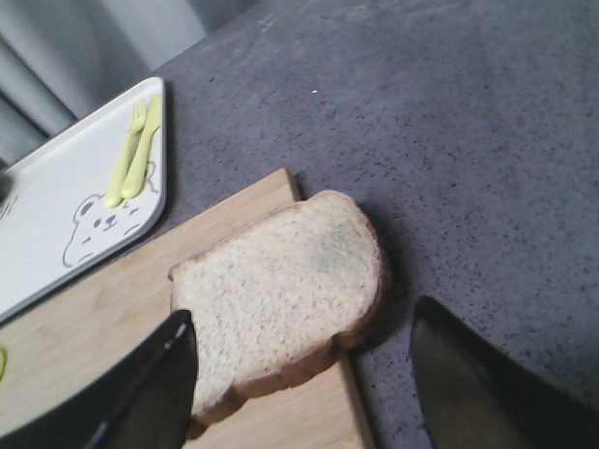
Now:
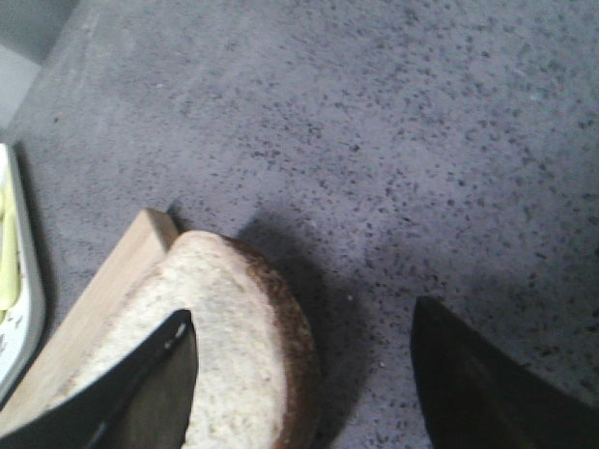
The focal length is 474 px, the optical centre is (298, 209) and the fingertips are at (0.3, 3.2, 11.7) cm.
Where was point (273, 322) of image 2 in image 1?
[377, 256]
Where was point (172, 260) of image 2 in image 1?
[312, 203]
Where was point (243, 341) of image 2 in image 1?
[352, 262]
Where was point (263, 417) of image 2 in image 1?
[353, 304]
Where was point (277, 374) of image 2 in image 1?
[371, 284]
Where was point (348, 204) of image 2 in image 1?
[435, 215]
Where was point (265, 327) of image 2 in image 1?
[370, 258]
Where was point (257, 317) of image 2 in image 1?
[366, 251]
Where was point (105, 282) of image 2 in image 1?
[237, 203]
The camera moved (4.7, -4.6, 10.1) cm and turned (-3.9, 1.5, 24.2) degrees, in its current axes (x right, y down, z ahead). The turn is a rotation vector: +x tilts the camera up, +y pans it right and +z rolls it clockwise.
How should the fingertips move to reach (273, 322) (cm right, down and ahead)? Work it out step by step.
In image 1: (377, 256)
Lens distortion: small
With the camera's turn undone = (377, 256) rotated by (3.9, -1.5, -24.2) degrees = (370, 191)
Disparity in y = 191 - 322 = -131 px
Pixels from centre = 191 - 209 = -18 px
Depth = (focal length * move down - pixels from centre * move ahead) / disparity = (474 * (-4.6) - (-18) * 10.1) / (-131) = (-2180.4 - (-181.8)) / (-131) = -1998.6 / (-131) = 15.3 cm
Right of the camera = (x - centre x) * depth / focal length = (273 - 298) * 15.3 / 474 = -0.8 cm
Down from the camera = (y - centre y) * depth / focal length = (322 - 209) * 15.3 / 474 = 3.6 cm
From the fingertips = (right, down, depth) - fingertips = (-0.8, 3.6, 15.3) - (0.3, 3.2, 11.7) = (-1.1, 0.4, 3.6) cm
Is that point where the fingertips would close? no
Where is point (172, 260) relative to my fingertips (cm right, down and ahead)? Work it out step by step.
In image 1: (312, 203)
Lens distortion: small
With the camera's turn undone = (312, 203) rotated by (3.9, -1.5, -24.2) degrees = (290, 169)
Disparity in x = 290 - 172 = 118 px
Pixels from centre = 290 - 298 = -8 px
Depth = (focal length * move right - pixels from centre * move ahead) / disparity = (474 * 4.7 - (-8) * 10.1) / 118 = (2227.8 - (-80.8)) / 118 = 2308.6 / 118 = 19.6 cm
Right of the camera = (x - centre x) * depth / focal length = (172 - 298) * 19.6 / 474 = -5.2 cm
Down from the camera = (y - centre y) * depth / focal length = (260 - 209) * 19.6 / 474 = 2.1 cm
From the fingertips = (right, down, depth) - fingertips = (-5.2, 2.1, 19.6) - (0.3, 3.2, 11.7) = (-5.5, -1.1, 7.9) cm
Is that point where the fingertips would close? no
